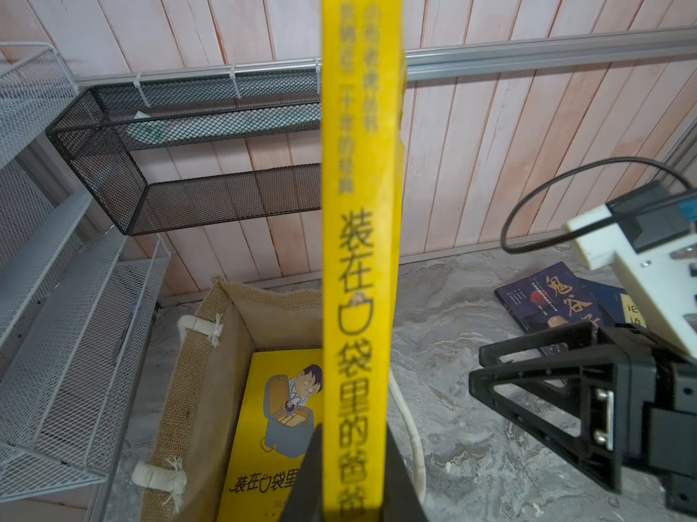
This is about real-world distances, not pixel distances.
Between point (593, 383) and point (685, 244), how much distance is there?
0.074 m

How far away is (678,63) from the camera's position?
514 mm

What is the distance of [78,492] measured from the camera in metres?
0.427

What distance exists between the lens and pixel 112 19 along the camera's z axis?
1.170 feet

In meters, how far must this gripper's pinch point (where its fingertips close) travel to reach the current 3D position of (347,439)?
0.044

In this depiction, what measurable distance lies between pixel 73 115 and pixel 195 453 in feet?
1.183

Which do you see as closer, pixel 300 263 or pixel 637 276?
pixel 637 276

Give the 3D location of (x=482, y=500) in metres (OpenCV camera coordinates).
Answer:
(0.182, 0.303, 0.388)

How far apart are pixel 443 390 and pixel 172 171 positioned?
0.558 meters

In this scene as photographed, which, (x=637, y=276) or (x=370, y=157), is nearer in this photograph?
(x=370, y=157)

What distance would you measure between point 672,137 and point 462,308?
0.566m

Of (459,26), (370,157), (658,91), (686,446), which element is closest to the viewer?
(370,157)

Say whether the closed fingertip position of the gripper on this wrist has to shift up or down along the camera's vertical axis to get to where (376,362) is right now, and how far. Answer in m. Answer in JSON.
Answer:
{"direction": "up", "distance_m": 0.035}

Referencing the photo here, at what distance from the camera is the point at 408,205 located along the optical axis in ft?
2.032

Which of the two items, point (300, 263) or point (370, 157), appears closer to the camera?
point (370, 157)

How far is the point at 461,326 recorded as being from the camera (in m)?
0.556

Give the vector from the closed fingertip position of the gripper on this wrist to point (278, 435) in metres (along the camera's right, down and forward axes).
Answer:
(-0.086, 0.147, 0.259)

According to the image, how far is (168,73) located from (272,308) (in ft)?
1.031

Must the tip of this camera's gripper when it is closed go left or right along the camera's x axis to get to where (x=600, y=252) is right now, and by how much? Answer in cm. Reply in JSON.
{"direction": "right", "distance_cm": 13.0}

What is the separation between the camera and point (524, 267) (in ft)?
2.107

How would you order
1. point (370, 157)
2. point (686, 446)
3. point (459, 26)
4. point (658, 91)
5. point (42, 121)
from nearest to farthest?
point (370, 157) → point (686, 446) → point (42, 121) → point (459, 26) → point (658, 91)

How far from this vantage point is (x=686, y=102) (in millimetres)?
566

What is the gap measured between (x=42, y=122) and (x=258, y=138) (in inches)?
9.78

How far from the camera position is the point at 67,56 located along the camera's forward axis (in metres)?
0.366

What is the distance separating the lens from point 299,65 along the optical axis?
40.3cm

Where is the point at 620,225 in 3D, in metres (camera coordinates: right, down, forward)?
(0.137, -0.017, 0.147)

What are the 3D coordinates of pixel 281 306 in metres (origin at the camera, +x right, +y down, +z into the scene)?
(-0.083, 0.053, 0.360)
